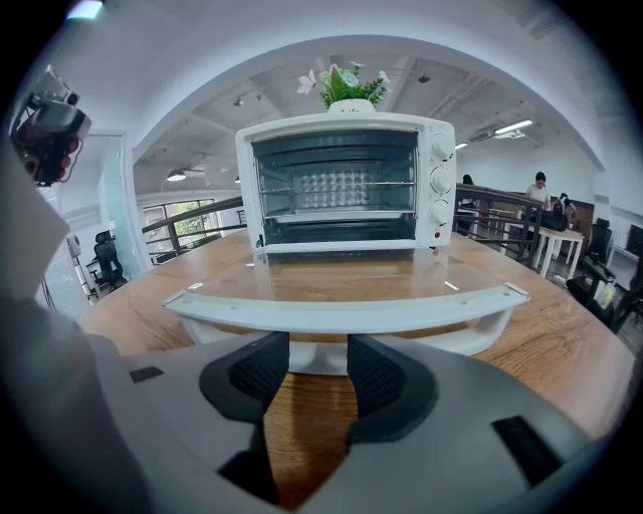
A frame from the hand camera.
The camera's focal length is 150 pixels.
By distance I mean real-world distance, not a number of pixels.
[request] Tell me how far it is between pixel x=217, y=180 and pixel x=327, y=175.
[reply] Approx. 615.6 cm.
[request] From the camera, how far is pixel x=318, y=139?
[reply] Approx. 25.4 cm.
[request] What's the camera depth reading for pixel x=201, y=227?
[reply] Approx. 471.0 cm.
